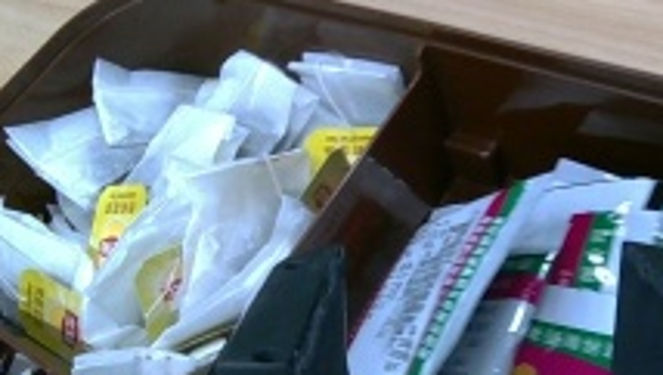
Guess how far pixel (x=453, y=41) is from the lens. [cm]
Pixel (x=453, y=41) sits about 18.5 centimetres away.
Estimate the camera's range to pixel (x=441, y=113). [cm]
The depth is 20.5 centimetres.
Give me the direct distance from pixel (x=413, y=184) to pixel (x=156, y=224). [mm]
Estimated: 73 millimetres.
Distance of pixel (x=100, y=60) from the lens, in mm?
The depth is 251 millimetres.
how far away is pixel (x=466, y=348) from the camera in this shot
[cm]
Approximately 14.6 centimetres.
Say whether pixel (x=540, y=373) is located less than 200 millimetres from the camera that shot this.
Yes.
